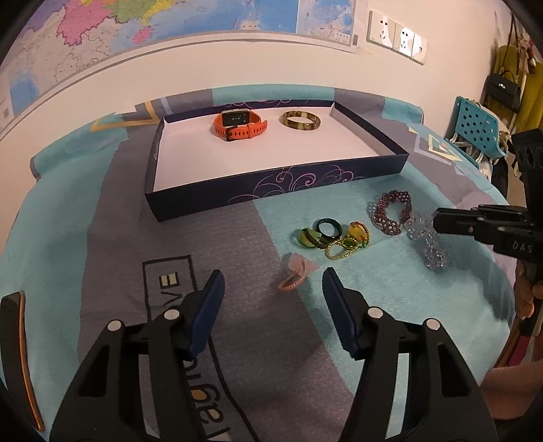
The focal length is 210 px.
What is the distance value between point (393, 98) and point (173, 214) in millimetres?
607

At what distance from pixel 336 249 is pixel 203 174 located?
0.489 ft

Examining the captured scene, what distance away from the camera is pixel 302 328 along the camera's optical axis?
0.115 meters

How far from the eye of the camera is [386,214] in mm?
184

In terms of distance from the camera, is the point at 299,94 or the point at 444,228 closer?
the point at 444,228

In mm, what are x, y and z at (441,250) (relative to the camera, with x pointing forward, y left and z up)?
(158, -169, -31)

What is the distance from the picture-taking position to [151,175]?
0.539 feet

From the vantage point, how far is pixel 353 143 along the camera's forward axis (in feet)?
0.917

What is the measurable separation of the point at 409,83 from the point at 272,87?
433 mm

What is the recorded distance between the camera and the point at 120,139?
0.285 meters

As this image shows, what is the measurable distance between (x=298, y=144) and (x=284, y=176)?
103 mm

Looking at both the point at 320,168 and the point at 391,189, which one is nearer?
the point at 320,168

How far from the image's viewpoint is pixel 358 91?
0.401 meters

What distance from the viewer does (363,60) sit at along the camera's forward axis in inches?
13.65

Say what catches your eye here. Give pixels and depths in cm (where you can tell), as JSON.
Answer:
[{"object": "pink ring", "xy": [297, 272]}, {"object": "tray", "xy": [271, 177], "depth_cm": 17.4}, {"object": "clear bracelet", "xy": [429, 245]}, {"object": "watch", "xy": [240, 125]}]

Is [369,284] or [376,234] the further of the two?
[376,234]

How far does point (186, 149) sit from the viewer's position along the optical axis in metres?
0.237

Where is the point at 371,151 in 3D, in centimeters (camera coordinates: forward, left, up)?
(27.1, -14.5, 10.0)
